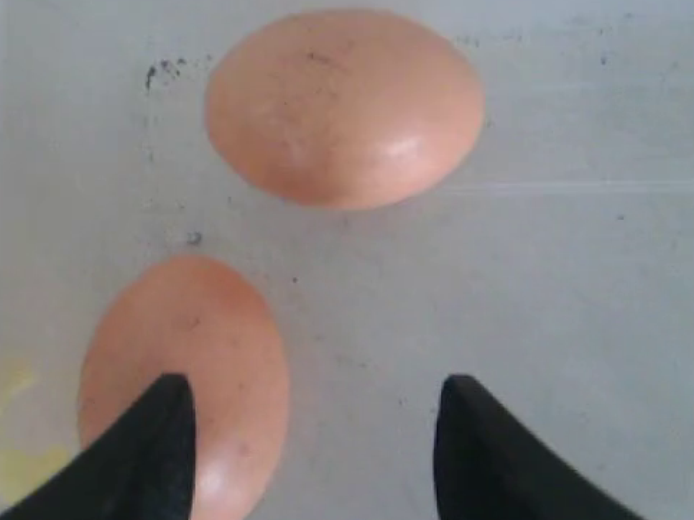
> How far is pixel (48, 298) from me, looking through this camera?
18.0 cm
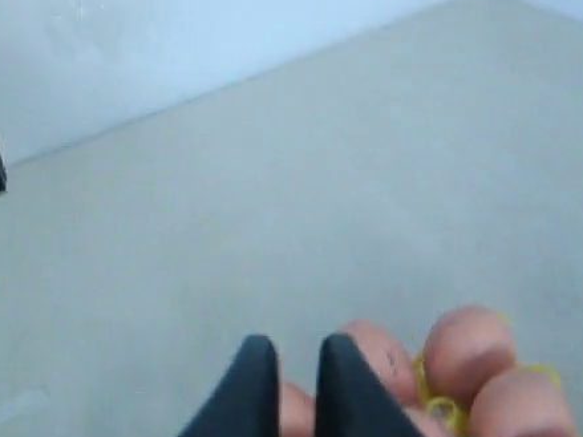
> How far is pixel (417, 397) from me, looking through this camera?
31.2 cm
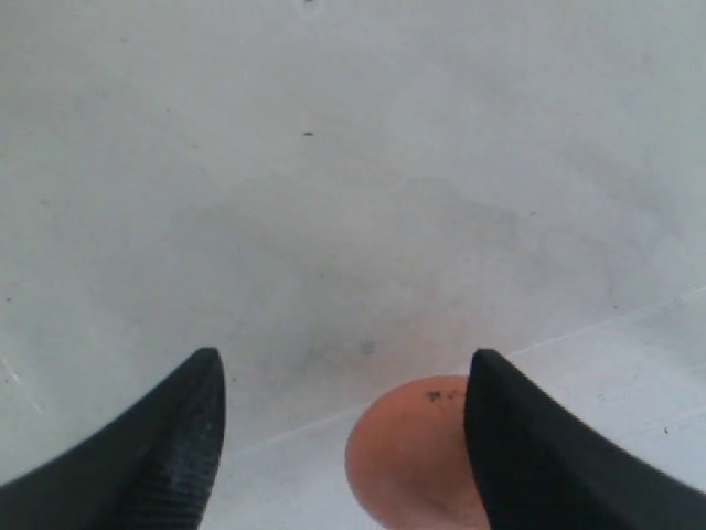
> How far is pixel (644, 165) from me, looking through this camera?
15.3 cm
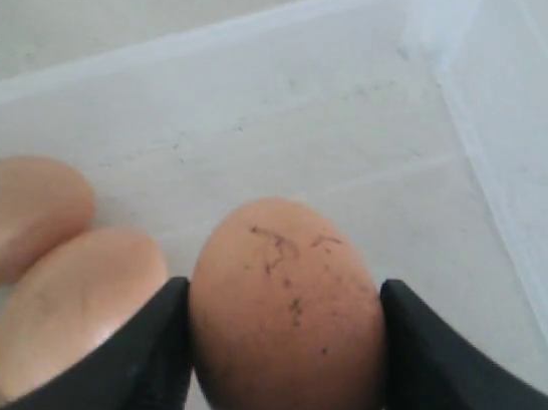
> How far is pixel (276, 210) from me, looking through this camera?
10.7 cm
